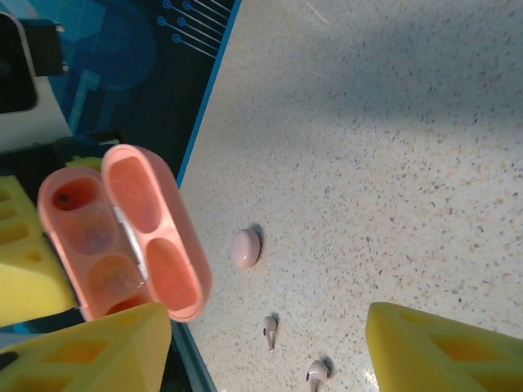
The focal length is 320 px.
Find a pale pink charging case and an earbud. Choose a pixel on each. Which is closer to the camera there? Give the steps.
Pale pink charging case: at (78, 198), depth ≈ 10.3 cm
Earbud: at (270, 322), depth ≈ 33.7 cm
Comparison: 10.3 < 33.7
Closer to the camera: pale pink charging case
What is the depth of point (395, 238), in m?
0.243
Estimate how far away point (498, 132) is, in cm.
20.0
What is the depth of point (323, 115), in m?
0.353
